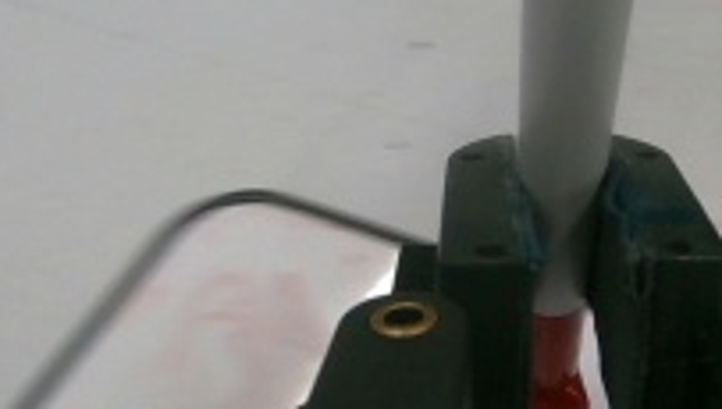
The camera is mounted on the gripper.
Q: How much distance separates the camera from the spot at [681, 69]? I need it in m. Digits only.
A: 0.195
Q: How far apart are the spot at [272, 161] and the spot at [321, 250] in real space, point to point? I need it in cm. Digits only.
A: 3.2
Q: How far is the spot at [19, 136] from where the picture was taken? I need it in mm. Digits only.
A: 205
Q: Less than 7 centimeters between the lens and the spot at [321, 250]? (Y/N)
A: N
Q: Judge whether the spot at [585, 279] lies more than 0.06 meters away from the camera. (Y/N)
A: Y
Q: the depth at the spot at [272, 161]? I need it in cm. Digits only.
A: 19.0
